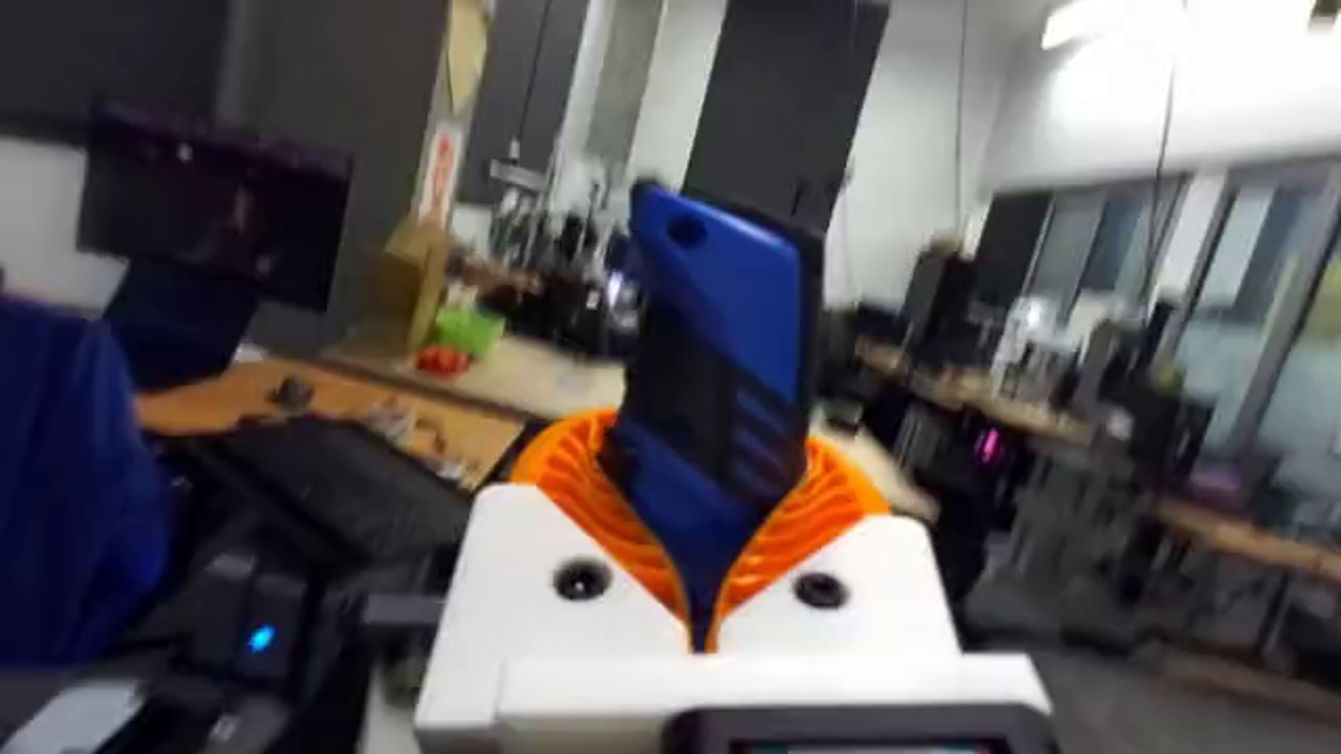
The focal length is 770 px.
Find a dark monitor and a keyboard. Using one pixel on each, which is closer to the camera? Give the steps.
Dark monitor: pixel (212, 200), depth ≈ 177.9 cm
Keyboard: pixel (338, 474), depth ≈ 109.4 cm
Comparison: 109.4 < 177.9
Closer to the camera: keyboard
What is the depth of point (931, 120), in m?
6.734
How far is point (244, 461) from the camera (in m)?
1.051
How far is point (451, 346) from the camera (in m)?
2.554
